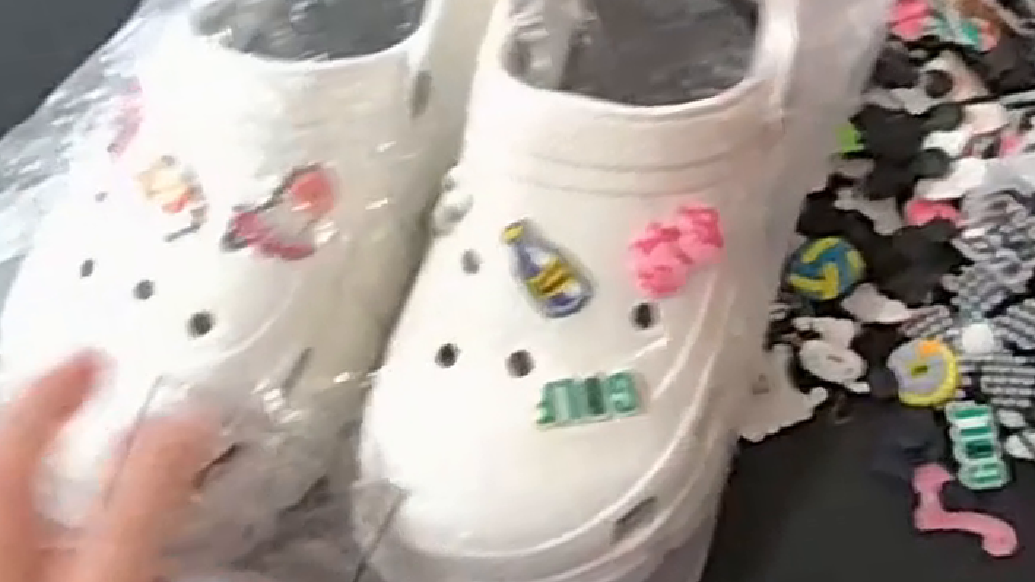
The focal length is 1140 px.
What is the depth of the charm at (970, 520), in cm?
38.4
